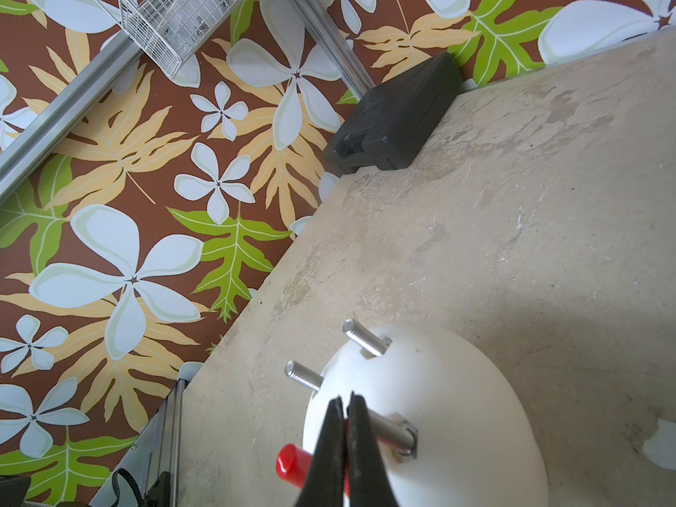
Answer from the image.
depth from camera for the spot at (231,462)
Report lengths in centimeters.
Roughly 35.3cm.
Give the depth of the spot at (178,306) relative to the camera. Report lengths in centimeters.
Roughly 58.7cm from the viewpoint.
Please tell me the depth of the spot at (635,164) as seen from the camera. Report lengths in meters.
Depth: 0.214m.
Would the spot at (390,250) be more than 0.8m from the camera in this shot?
no
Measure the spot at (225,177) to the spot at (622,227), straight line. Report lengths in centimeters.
It comes to 58.8cm.
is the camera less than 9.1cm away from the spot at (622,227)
no
